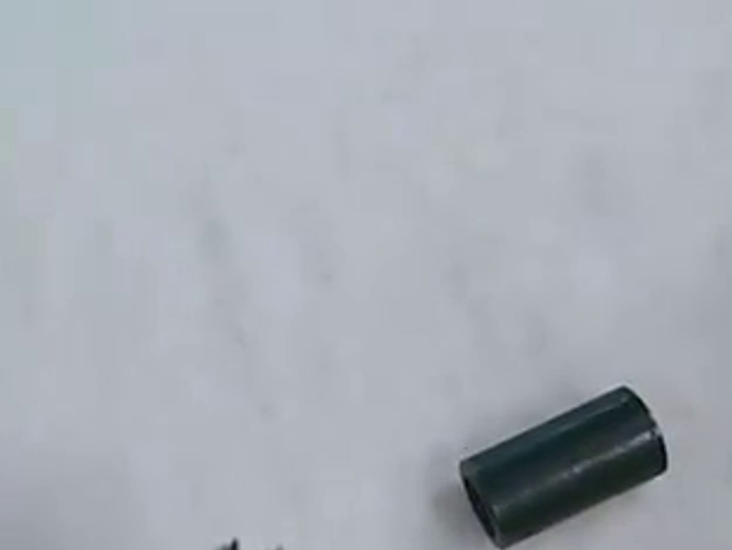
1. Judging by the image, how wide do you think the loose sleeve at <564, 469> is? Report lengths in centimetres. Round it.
2 centimetres
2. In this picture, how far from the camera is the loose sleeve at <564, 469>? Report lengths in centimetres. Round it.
19 centimetres
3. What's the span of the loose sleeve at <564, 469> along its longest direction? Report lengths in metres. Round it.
0.04 metres
